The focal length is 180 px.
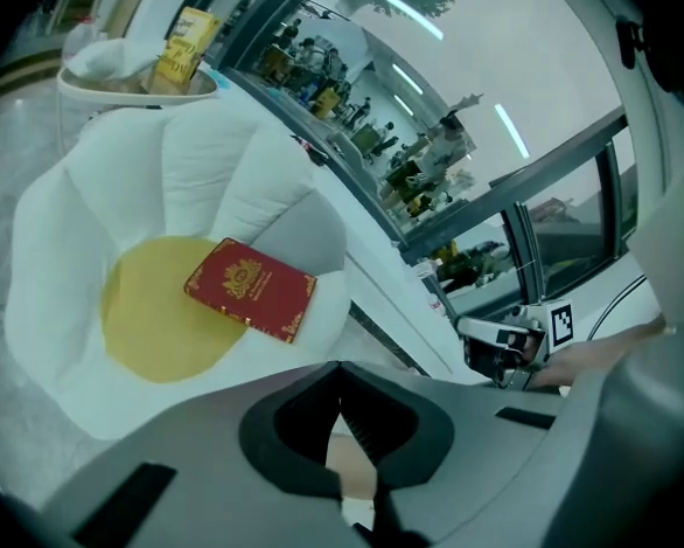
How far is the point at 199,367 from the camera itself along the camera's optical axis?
0.911 feet

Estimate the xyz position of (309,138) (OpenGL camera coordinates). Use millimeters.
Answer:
(-150, 650, -719)

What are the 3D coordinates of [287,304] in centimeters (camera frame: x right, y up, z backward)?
(-12.0, -6.7, -37.8)

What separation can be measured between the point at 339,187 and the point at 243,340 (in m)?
0.71

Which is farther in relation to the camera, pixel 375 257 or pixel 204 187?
pixel 375 257

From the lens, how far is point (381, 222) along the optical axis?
904 mm

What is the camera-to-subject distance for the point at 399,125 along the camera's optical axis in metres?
3.31

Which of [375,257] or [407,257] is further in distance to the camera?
[407,257]

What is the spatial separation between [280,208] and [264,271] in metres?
0.18

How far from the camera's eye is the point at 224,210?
407mm

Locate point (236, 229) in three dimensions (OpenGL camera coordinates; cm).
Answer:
(-29.0, 12.3, -43.6)

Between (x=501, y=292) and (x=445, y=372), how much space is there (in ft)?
2.50

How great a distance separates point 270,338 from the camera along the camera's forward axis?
394 millimetres

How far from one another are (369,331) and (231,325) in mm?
820

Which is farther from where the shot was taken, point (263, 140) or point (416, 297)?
point (416, 297)

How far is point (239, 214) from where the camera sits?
1.383 ft

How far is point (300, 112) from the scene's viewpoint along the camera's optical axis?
90.9 centimetres

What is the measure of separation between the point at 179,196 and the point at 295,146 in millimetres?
332

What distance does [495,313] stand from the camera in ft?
3.54

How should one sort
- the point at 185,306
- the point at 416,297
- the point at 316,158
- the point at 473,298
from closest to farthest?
the point at 185,306, the point at 316,158, the point at 416,297, the point at 473,298

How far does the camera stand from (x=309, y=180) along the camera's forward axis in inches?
18.39

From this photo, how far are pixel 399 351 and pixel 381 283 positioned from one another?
0.56 meters

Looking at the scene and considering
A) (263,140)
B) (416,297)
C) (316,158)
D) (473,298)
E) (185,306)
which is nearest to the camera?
(185,306)
